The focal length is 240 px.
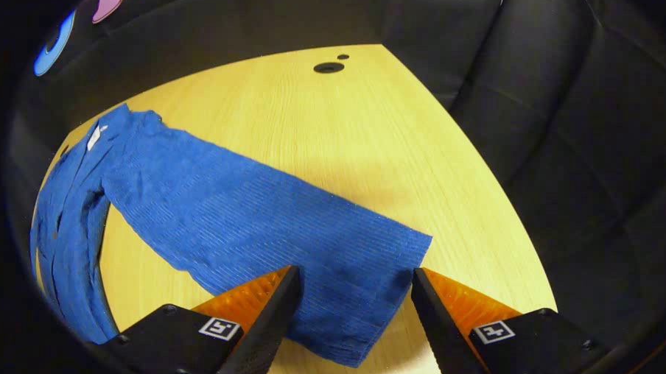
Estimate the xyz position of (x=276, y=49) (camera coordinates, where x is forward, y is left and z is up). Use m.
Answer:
(0.445, 0.135, 0.353)

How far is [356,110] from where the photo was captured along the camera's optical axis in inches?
10.58

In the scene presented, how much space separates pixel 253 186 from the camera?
0.201 meters

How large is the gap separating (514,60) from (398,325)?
2.047 ft

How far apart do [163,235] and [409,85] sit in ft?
1.238

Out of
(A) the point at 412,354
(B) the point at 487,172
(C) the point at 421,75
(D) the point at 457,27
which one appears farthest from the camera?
(C) the point at 421,75

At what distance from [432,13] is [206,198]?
0.603 meters

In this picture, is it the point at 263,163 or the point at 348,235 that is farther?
the point at 263,163

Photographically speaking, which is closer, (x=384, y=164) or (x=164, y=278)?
(x=164, y=278)

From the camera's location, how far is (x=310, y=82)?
1.042 ft

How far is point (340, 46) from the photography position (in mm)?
444

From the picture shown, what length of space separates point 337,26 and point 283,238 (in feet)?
1.660

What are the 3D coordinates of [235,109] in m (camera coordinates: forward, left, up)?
(0.286, 0.134, 0.118)

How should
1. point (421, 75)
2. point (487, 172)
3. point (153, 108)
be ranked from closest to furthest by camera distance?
point (487, 172) < point (153, 108) < point (421, 75)

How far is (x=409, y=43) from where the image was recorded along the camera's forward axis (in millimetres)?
452

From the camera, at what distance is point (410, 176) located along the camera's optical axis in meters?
0.202

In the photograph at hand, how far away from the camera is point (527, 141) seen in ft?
1.475

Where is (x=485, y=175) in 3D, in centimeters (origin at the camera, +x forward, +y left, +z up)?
(19.8, -15.0, 1.2)

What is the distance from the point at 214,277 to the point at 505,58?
2.255 ft

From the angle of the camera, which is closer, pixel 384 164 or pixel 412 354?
pixel 412 354

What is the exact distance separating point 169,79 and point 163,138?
33.1 centimetres

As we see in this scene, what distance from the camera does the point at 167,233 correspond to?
0.558ft

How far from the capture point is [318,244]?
0.164 meters
